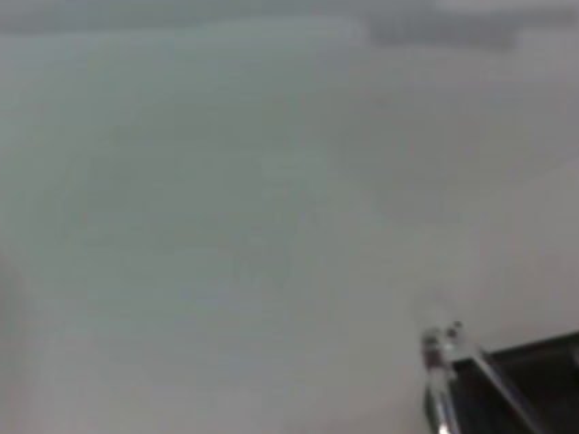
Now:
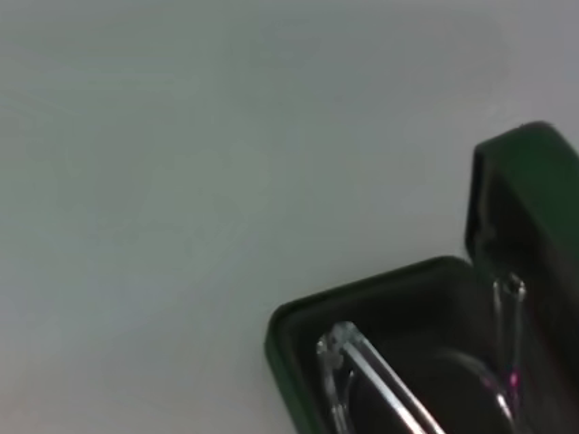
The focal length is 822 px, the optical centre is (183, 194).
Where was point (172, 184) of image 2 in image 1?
[344, 259]
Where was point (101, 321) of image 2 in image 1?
[292, 392]
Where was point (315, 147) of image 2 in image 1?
[482, 217]
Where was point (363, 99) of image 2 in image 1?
[525, 168]
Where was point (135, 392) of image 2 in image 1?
out of view
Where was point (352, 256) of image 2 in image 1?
[533, 323]
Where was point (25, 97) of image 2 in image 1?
[199, 185]
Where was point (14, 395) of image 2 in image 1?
out of view
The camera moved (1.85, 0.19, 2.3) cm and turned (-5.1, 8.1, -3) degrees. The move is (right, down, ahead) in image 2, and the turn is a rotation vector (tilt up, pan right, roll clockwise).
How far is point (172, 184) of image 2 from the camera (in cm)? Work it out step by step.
Match in image 1: (344, 259)
Lens distortion: small
Corrected for the turn = (344, 259) rotated by (5.1, -8.1, 3) degrees = (224, 190)
Disparity in x = 224 − 172 = 52 px
Pixels from centre = 224 − 183 = 41 px
Depth = (focal length × move right − pixels from centre × move ahead) / disparity = (822 × 1.85 − 41 × 2.3) / 52 = (1520.7 − 94.3) / 52 = 1426.4 / 52 = 27.4 cm
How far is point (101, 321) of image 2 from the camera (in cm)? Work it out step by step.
Match in image 1: (292, 392)
Lens distortion: small
Corrected for the turn = (292, 392) rotated by (5.1, -8.1, 3) degrees = (166, 317)
Disparity in x = 166 − 101 = 65 px
Pixels from centre = 166 − 183 = -17 px
Depth = (focal length × move right − pixels from centre × move ahead) / disparity = (822 × 1.85 − (-17) × 2.3) / 65 = (1520.7 − (-39.1)) / 65 = 1559.8 / 65 = 24.0 cm
